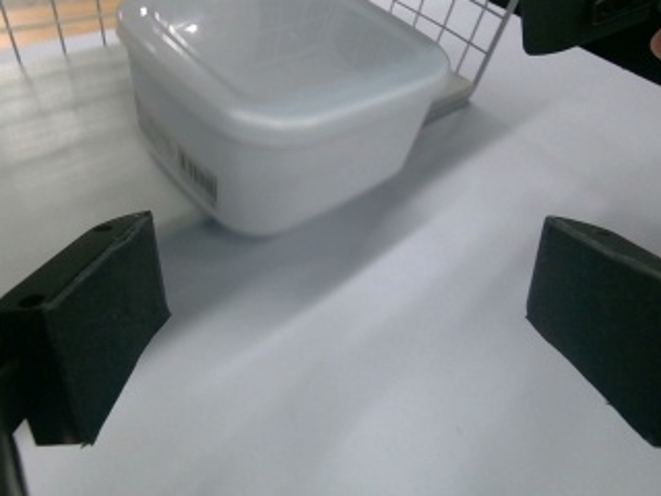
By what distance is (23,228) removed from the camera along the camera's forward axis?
0.592ft

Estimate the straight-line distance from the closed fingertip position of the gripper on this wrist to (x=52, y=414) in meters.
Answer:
0.070

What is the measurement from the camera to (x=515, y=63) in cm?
43.1

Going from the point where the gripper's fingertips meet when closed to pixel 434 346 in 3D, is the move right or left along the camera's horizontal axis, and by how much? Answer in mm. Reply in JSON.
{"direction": "right", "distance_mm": 39}

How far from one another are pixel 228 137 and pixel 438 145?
0.605ft

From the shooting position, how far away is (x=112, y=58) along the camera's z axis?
294mm

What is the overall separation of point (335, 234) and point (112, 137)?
0.131 metres

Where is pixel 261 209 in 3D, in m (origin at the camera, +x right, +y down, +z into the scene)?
(-0.029, -0.016, 0.189)

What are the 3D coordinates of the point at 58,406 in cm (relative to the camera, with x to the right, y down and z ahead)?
(-4.1, 2.4, 6.6)

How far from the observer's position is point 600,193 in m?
0.307

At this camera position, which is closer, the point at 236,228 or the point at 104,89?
the point at 236,228

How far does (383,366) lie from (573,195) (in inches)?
7.78

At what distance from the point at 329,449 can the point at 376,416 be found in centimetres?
2.3

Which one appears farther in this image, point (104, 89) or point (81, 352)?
point (104, 89)

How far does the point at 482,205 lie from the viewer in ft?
0.890

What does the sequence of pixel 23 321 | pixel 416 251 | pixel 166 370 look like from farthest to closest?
pixel 416 251 → pixel 166 370 → pixel 23 321

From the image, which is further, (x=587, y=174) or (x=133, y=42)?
(x=587, y=174)

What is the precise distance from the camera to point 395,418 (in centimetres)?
17.2

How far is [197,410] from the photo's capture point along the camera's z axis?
158 millimetres

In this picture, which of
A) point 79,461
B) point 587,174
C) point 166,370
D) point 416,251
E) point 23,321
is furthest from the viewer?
point 587,174

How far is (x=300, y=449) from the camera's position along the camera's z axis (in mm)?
157

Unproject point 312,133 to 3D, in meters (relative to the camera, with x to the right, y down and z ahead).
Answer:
(-0.006, -0.042, 0.162)

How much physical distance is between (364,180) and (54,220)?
14.0 cm

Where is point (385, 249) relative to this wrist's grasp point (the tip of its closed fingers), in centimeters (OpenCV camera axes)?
(2.1, -0.2, 11.9)

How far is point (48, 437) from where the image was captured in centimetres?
6.7

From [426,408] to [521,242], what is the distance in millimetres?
124

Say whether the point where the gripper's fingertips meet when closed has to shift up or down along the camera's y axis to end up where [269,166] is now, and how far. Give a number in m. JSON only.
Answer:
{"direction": "up", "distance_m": 0.033}
